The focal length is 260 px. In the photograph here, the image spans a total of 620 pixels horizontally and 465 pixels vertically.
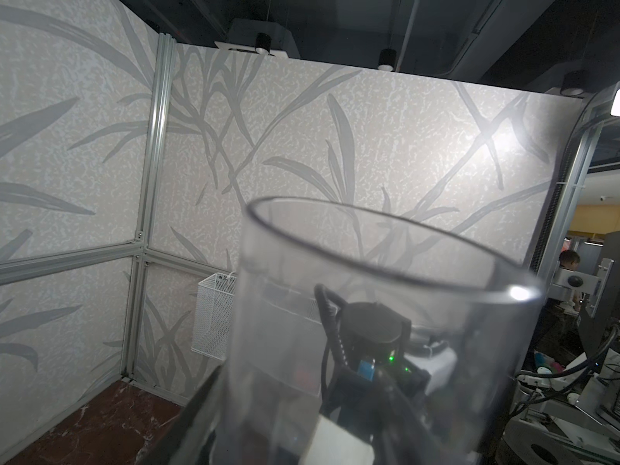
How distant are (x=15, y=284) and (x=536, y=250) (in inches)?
43.93

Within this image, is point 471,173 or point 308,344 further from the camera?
point 471,173

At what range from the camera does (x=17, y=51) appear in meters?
0.44

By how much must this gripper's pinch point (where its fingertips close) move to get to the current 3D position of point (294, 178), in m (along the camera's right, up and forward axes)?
(-0.039, 0.187, 0.611)

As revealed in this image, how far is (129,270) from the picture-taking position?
774 millimetres

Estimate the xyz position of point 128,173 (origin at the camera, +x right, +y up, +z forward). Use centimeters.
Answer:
(-50.1, 15.3, 70.3)

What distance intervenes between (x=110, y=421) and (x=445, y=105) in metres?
1.10

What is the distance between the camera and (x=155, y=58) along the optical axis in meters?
0.70

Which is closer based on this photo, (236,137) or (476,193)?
(476,193)

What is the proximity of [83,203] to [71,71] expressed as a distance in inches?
10.30

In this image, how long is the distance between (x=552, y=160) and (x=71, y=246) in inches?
44.04

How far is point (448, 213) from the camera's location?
647 mm

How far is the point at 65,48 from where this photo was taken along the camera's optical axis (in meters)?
0.50

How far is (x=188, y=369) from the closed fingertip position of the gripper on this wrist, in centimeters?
88.9

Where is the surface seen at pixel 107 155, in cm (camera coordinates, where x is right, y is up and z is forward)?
(-50.6, 17.9, 63.2)

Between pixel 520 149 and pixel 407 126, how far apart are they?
255 millimetres

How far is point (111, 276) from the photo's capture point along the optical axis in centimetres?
71.9

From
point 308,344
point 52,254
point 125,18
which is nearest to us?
point 308,344

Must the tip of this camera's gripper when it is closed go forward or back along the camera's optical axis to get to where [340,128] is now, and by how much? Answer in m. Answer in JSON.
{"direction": "forward", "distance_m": 0.575}

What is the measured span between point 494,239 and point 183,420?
2.428 ft

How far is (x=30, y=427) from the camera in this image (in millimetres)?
585

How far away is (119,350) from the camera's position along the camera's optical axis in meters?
0.80

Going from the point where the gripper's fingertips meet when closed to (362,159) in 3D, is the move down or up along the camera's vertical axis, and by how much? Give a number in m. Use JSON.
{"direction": "up", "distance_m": 0.224}

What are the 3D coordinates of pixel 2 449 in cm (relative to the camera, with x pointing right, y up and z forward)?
(-65.9, -43.4, 53.9)

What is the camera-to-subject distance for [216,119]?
0.73 m

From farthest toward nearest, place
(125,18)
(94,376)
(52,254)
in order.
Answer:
(94,376) > (125,18) > (52,254)
